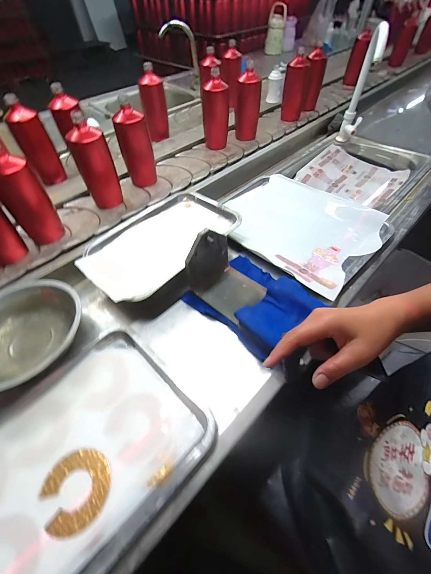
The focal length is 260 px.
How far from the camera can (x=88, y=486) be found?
1.059ft

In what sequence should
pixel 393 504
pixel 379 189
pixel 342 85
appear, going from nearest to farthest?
pixel 393 504 < pixel 379 189 < pixel 342 85

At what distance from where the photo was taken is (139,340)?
0.44m

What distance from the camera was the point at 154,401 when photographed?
0.38 meters

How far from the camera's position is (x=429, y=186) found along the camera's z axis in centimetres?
72.7

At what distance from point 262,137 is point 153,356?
86.8cm

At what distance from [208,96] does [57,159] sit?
48.5cm

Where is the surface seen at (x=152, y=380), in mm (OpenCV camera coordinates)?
(-98, 145, 403)

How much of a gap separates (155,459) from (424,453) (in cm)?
29.4

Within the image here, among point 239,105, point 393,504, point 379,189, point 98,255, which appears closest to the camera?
point 393,504

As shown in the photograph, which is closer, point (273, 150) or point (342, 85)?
point (273, 150)

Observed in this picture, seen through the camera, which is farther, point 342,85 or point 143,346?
point 342,85

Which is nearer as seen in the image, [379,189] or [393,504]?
[393,504]

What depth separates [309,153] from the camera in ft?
2.92

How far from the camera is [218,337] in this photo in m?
0.46

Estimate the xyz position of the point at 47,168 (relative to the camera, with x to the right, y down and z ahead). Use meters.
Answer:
(-0.486, -0.341, 0.749)

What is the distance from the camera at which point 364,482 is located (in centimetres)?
29.6

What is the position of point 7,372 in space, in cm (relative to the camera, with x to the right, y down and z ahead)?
(-32.9, 13.5, 41.0)

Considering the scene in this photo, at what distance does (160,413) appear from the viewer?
37.3 centimetres

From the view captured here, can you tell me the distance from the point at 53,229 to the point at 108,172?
0.19 metres

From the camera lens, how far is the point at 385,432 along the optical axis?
29.9 centimetres

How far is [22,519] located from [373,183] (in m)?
1.08

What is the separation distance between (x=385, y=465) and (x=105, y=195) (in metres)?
0.74
